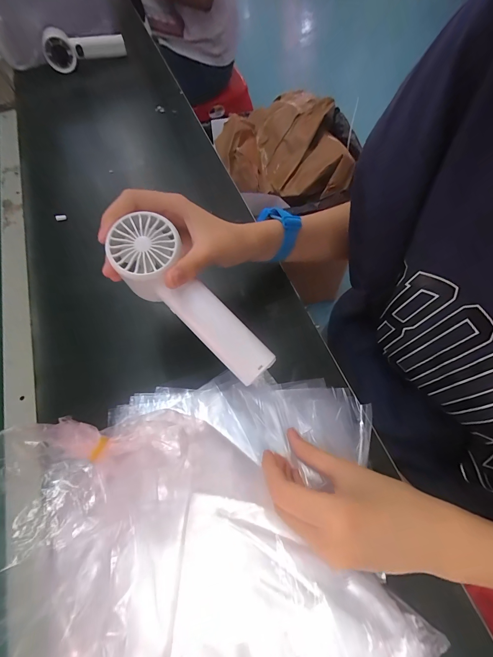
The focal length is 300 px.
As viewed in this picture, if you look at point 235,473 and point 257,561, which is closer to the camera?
point 257,561

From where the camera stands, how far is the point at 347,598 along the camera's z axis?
21.6 cm

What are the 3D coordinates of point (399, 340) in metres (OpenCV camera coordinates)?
(0.154, 0.012, 0.298)

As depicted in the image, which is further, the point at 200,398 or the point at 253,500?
the point at 200,398

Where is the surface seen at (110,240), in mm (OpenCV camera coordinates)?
(-101, -65, 219)

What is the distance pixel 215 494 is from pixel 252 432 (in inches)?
2.61

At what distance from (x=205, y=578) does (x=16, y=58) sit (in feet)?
2.913

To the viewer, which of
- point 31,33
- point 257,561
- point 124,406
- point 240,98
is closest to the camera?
point 257,561

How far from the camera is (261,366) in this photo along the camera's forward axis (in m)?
0.232

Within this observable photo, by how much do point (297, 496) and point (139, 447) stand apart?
0.441 feet

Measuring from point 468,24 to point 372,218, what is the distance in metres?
0.118

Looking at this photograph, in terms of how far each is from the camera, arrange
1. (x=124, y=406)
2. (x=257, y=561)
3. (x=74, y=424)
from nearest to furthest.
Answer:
(x=257, y=561) → (x=74, y=424) → (x=124, y=406)

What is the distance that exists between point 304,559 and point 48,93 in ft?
2.832

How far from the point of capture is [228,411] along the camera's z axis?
0.977 feet

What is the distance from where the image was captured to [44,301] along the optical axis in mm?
371

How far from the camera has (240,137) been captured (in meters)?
0.772

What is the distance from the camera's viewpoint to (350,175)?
2.486 ft

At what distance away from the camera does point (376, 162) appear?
0.837 feet

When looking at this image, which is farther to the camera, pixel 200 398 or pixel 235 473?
pixel 200 398

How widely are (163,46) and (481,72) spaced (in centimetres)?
95.6

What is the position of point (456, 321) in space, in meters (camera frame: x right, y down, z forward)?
(0.170, -0.006, 0.239)

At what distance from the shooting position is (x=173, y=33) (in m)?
0.833

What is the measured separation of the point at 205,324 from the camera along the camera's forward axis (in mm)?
243
